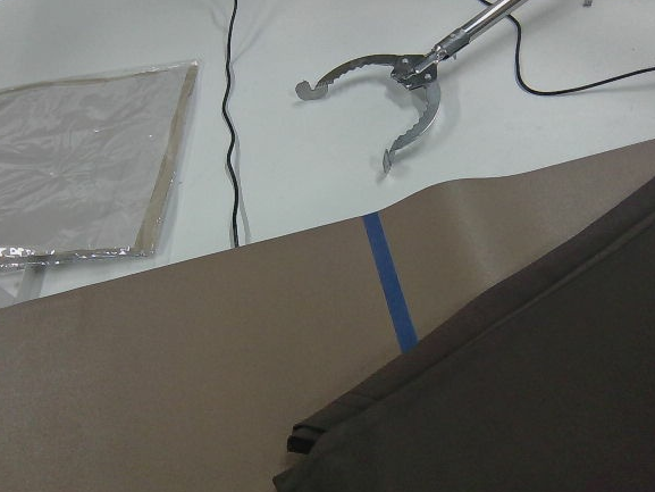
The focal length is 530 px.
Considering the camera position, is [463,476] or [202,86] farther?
[202,86]

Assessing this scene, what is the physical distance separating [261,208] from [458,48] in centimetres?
25.9

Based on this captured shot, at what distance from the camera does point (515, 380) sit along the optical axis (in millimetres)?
263

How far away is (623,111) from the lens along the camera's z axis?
48.2 centimetres

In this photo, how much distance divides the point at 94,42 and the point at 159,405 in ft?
1.956

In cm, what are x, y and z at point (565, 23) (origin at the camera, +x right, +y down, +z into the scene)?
(25.7, -24.0, 56.6)

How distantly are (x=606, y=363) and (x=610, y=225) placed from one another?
8.5 cm

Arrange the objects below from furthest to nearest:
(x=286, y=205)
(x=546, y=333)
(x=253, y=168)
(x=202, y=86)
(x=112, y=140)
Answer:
(x=202, y=86) → (x=112, y=140) → (x=253, y=168) → (x=286, y=205) → (x=546, y=333)

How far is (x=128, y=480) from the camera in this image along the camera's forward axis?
27.3 cm

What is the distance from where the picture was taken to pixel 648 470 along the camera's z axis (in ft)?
0.754

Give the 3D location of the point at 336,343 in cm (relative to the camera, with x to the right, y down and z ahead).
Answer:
(0.5, 5.4, 29.3)

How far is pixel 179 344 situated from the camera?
311mm

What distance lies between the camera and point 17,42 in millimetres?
752

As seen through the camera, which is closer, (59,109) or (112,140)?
(112,140)

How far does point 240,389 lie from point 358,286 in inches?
3.46

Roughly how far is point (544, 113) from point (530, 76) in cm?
5.4

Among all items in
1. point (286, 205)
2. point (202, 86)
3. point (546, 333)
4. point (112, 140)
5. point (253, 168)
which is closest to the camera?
point (546, 333)

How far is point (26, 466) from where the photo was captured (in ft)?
0.942

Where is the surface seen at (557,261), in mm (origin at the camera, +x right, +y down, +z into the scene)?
(129, 9, 294)

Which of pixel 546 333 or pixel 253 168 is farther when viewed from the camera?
pixel 253 168

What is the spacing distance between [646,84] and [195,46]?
0.507m

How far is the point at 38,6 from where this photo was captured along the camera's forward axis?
80.4 cm

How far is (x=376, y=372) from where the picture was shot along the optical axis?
0.917ft
